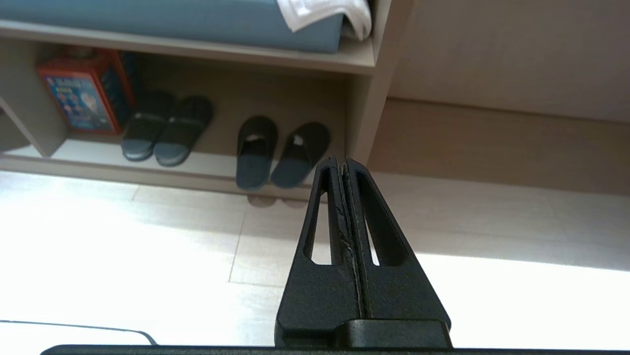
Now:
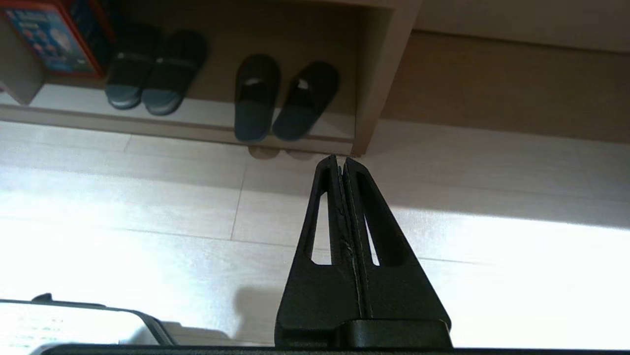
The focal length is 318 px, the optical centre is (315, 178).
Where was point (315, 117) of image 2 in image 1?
[309, 168]
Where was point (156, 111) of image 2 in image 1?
[166, 162]
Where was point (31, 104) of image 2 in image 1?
[53, 156]
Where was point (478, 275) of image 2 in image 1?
[467, 315]
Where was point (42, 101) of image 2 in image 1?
[63, 154]
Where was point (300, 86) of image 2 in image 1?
[295, 142]
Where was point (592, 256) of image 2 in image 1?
[573, 295]
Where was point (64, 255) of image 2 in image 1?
[64, 296]
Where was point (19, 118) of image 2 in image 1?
[38, 169]
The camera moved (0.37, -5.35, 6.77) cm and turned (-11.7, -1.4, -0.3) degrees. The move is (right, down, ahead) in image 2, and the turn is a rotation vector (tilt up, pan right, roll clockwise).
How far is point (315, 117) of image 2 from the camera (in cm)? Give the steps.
In image 1: (309, 168)
Lens distortion: small
With the camera's turn undone = (309, 168) rotated by (11.7, 1.4, 0.3) degrees = (317, 102)
Parallax in y = 102 - 117 = -15 px
Pixels from centre = 102 - 178 = -76 px
Depth = (focal length * move down - pixels from centre * move ahead) / parallax = (318 * (-5.35) - (-76) * 6.77) / (-15) = (-1701.3 - (-514.52)) / (-15) = -1186.78 / (-15) = 79.1 cm
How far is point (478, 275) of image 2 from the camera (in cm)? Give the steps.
In image 1: (467, 315)
Lens distortion: small
With the camera's turn undone = (467, 315) rotated by (11.7, 1.4, 0.3) degrees = (466, 245)
Parallax in y = 245 - 275 = -30 px
Pixels from centre = 245 - 178 = 67 px
Depth = (focal length * move down - pixels from centre * move ahead) / parallax = (318 * (-5.35) - 67 * 6.77) / (-30) = (-1701.3 - 453.59) / (-30) = -2154.89 / (-30) = 71.8 cm
